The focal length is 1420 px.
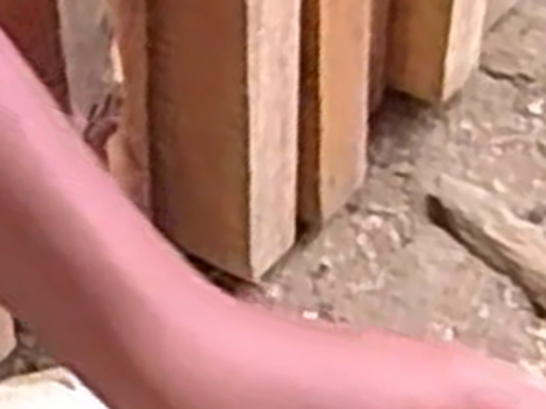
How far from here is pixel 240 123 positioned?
1.737 feet

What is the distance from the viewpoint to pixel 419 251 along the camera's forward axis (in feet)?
2.026

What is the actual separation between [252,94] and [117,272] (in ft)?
0.552

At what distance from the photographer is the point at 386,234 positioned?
626 millimetres

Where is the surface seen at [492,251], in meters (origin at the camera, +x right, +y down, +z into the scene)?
(0.094, 0.020, 0.611)

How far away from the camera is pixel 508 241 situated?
0.611 meters

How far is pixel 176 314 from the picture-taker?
37.9 centimetres

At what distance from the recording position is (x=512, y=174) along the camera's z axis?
0.645m

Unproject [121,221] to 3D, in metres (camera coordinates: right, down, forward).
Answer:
(-0.041, 0.005, 0.383)

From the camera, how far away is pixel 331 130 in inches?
23.41

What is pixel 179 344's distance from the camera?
14.76 inches

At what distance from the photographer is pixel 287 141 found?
57.2 cm

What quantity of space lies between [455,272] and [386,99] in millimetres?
100

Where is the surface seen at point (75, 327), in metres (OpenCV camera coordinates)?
(-0.052, 0.032, 0.375)
